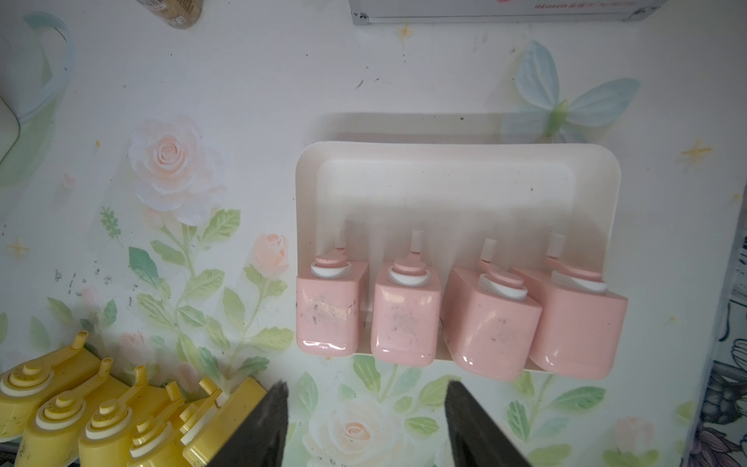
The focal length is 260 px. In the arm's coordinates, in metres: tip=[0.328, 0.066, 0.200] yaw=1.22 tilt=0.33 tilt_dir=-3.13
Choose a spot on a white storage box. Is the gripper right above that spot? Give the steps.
White storage box: pixel (444, 190)
Where the gripper would land: (385, 288)
Error right in the picture ≈ 0.054 m
Error up in the picture ≈ 0.074 m
Picture right, in the arm's axes = (cos(yaw), sin(yaw)) = (cos(1.22), sin(1.22)) = (0.344, 0.939)
Picture up, in the arm's axes = (-sin(yaw), cos(yaw)) = (-0.939, 0.344)
Move = error right × picture right + error up × picture up = 0.054 × (0.344, 0.939) + 0.074 × (-0.939, 0.344) = (-0.051, 0.076) m
Target = tip + move = (0.328, 0.066) + (-0.051, 0.076) = (0.277, 0.142) m
Length of the move = √((-0.051)² + 0.076²) = 0.092 m
Lined up (within 0.02 m)? 0.092 ≥ 0.02, so no
